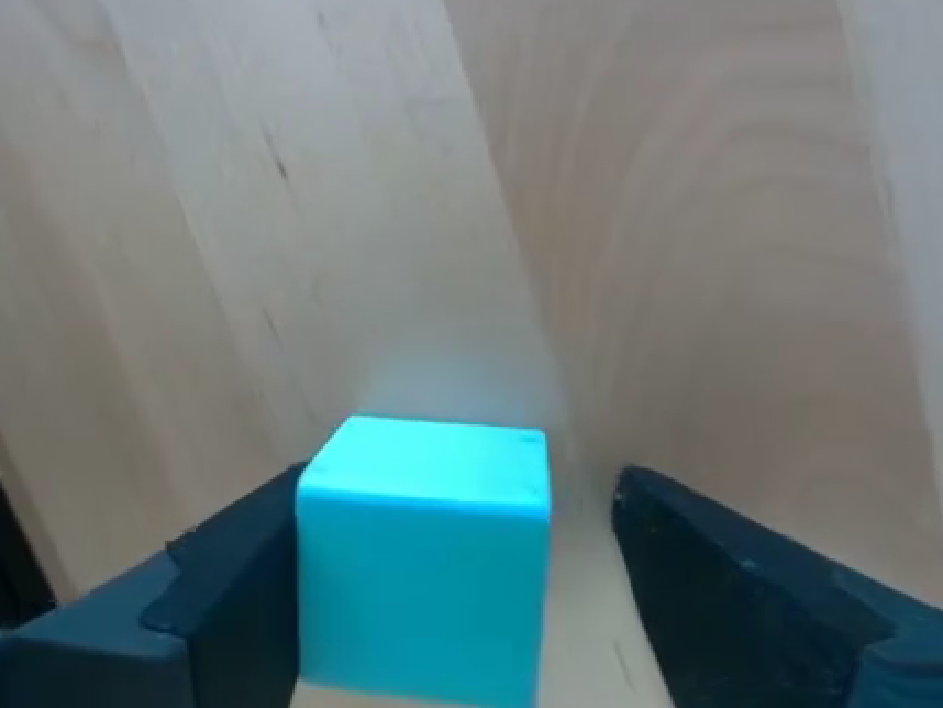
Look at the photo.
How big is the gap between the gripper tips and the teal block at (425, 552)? about 1.2 inches
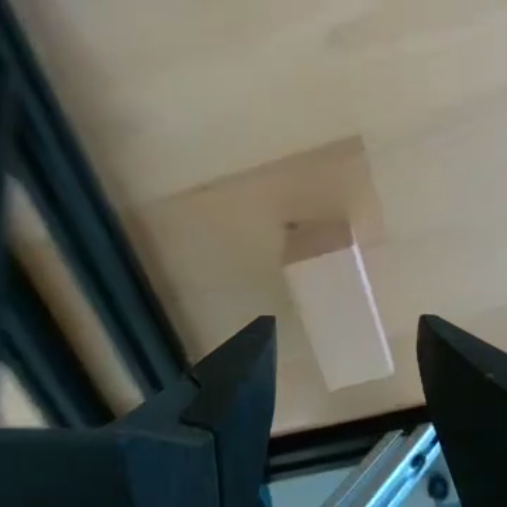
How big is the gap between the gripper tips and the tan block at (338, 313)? about 3.1 inches
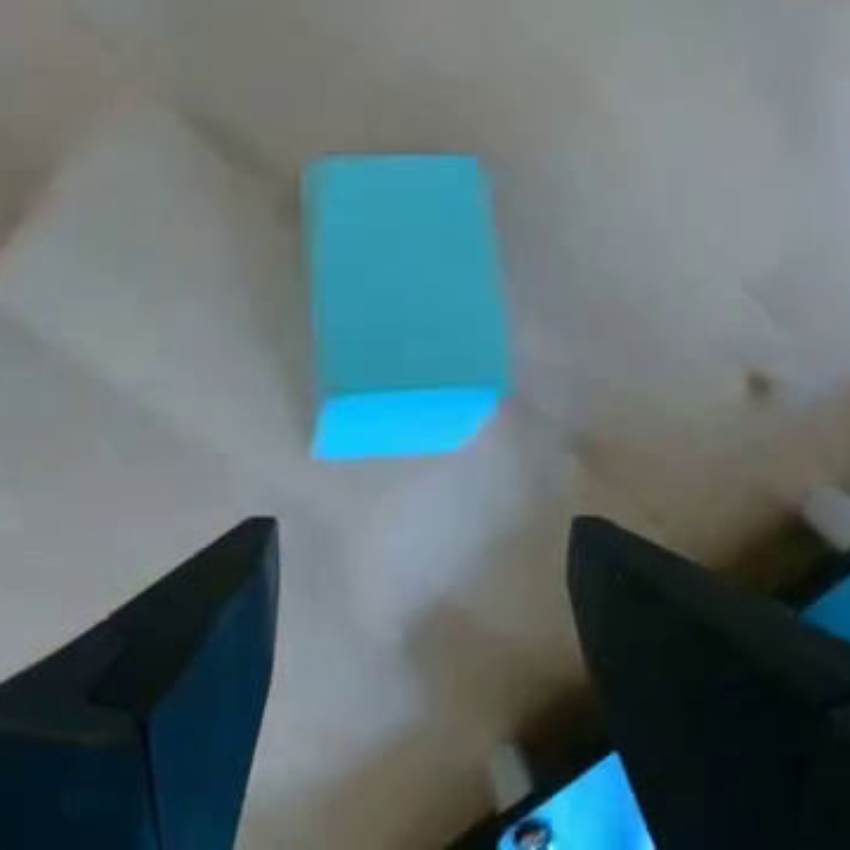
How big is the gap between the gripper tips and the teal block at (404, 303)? about 1.5 inches
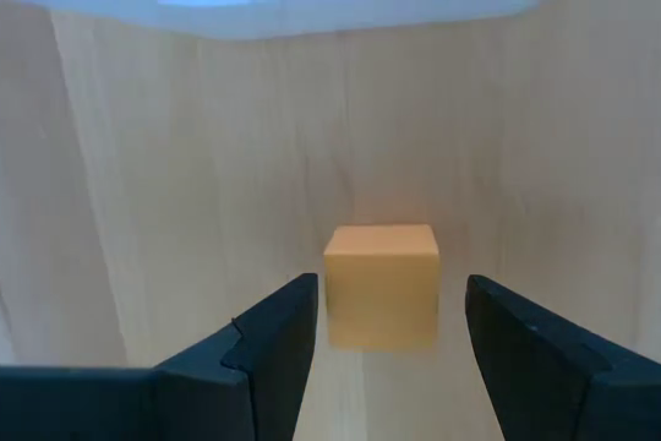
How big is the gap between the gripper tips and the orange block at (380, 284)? about 0.3 inches
